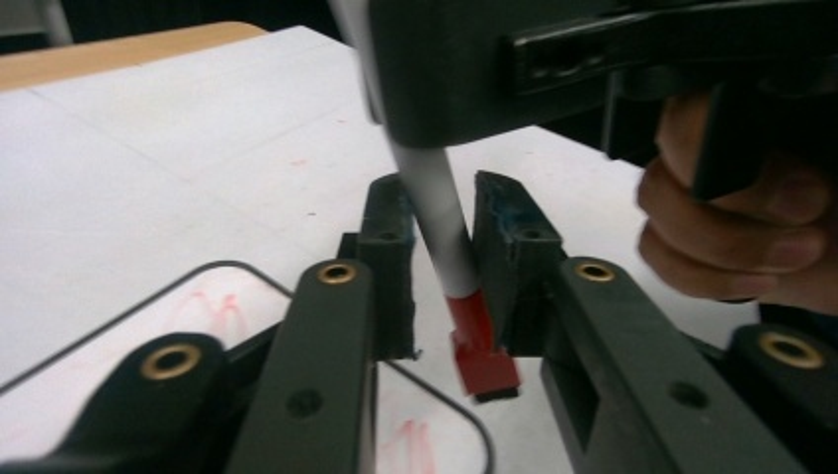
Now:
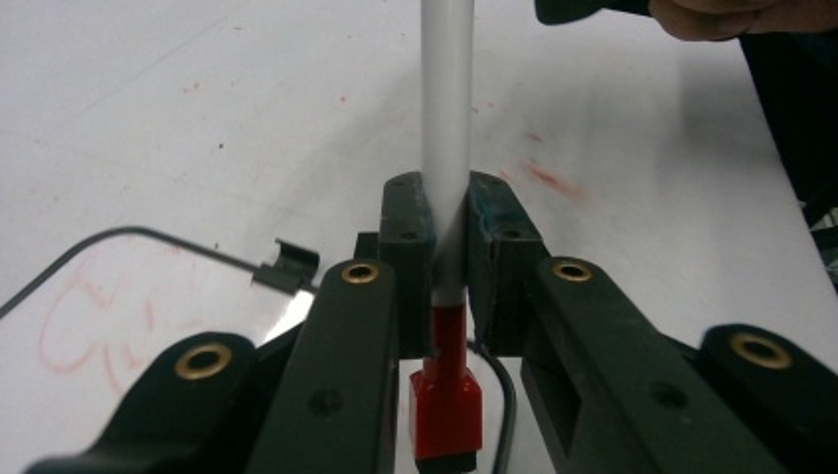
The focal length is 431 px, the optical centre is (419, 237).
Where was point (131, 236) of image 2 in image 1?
[238, 269]
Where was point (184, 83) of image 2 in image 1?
[294, 158]
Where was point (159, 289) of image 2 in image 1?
[252, 314]
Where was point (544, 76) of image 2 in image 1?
[576, 212]
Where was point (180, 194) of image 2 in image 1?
[277, 245]
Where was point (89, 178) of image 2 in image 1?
[215, 217]
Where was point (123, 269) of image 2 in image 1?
[230, 293]
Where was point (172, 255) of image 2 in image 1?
[266, 291]
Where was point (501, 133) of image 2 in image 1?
hidden
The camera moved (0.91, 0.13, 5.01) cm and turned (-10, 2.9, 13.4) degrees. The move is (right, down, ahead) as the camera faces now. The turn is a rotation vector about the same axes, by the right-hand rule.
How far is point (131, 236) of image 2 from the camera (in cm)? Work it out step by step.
In image 1: (238, 269)
Lens distortion: small
Without the rotation = (238, 269) rotated by (10, -2.9, -13.4) degrees = (217, 239)
Shift in x = 217 - 131 = 86 px
Pixels from centre = 217 - 419 = -202 px
Depth = (focal length * move right - pixels from centre * move ahead) / shift = (431 * 0.91 - (-202) * 5.01) / 86 = (392.21 - (-1012.02)) / 86 = 1404.23 / 86 = 16.3 cm
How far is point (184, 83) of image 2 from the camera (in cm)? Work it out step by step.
In image 1: (294, 158)
Lens distortion: small
Without the rotation = (294, 158) rotated by (10, -2.9, -13.4) degrees = (239, 112)
Shift in x = 239 - 184 = 55 px
Pixels from centre = 239 - 419 = -180 px
Depth = (focal length * move right - pixels from centre * move ahead) / shift = (431 * 0.91 - (-180) * 5.01) / 55 = (392.21 - (-901.8)) / 55 = 1294.01 / 55 = 23.5 cm
